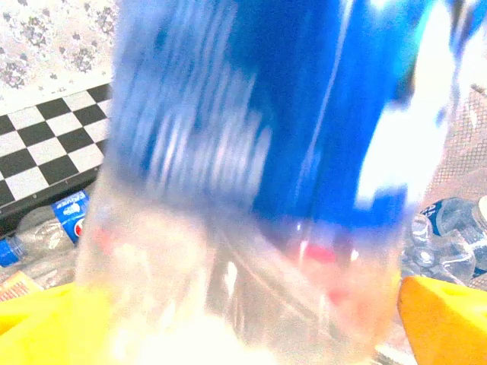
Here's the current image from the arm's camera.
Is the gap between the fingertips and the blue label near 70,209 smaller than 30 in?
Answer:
Yes
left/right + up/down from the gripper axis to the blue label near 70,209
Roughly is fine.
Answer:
22 cm left, 11 cm down
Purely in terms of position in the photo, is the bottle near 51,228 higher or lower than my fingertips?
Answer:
Higher
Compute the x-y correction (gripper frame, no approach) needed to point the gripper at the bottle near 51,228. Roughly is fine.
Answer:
24 cm left, 13 cm down
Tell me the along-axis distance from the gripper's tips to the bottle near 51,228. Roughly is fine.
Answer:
~22 cm
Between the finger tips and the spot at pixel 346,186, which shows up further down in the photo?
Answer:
The finger tips
